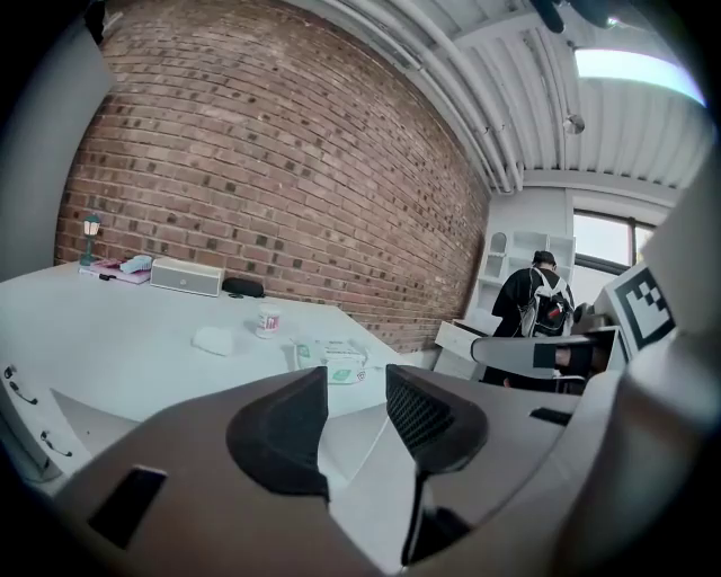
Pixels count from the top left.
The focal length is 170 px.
<question>Is point column 453, row 339 further away from the camera than point column 340, row 225?</question>
<answer>yes</answer>
<question>Find how much deeper point column 461, row 268 is than the pack near column 338, row 361 in this image. Reply in plain English.</question>
<answer>Something like 55.7 inches.</answer>
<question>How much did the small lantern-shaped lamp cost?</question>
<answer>Can't tell from the photo.</answer>
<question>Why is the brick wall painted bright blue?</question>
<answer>It isn't blue; it's reddish-brown.</answer>
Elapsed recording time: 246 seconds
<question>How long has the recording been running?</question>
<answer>The recording has been running for 246 seconds.</answer>
<question>Could you estimate how far point column 278, row 300 is from the camera? Reply in plain English.</question>
<answer>About 27.6 inches from the camera.</answer>
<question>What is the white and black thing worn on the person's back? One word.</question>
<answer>Backpack</answer>
